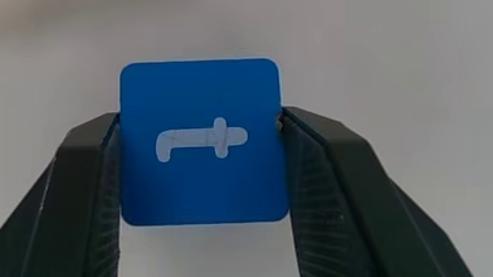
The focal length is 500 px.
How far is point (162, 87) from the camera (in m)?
0.098
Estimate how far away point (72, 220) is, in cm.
6.5
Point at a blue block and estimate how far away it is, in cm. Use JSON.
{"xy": [201, 149], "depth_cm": 9.4}
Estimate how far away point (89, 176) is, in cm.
7.1
